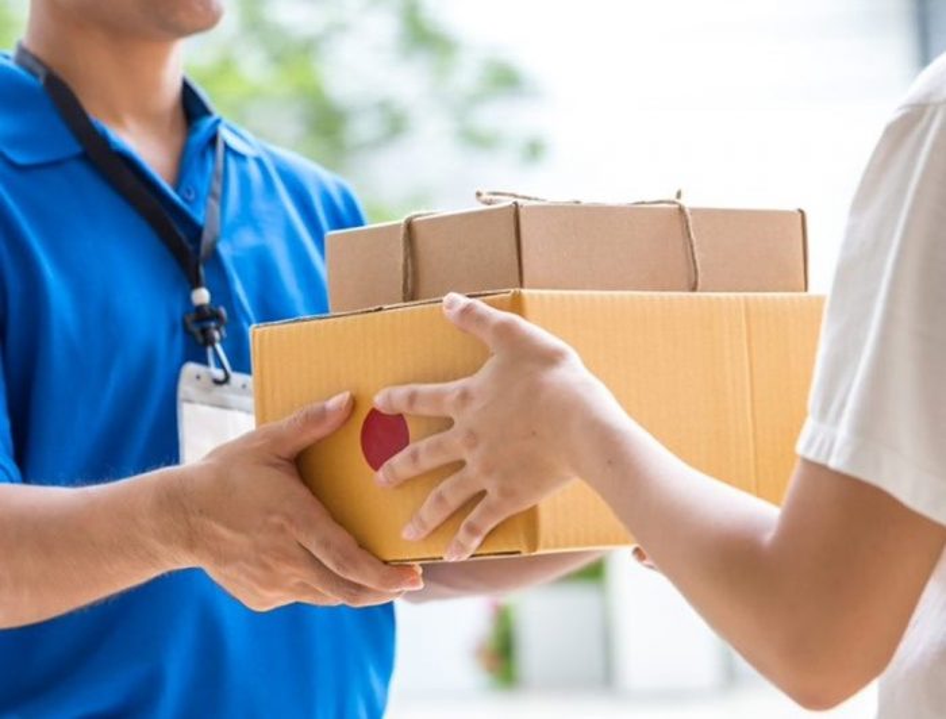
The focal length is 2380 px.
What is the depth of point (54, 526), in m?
1.62
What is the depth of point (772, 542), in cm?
123.7
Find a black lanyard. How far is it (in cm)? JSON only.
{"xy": [152, 210], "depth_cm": 175.5}
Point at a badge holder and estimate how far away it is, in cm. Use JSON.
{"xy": [211, 388], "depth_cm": 172.6}
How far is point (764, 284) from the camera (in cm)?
157.3
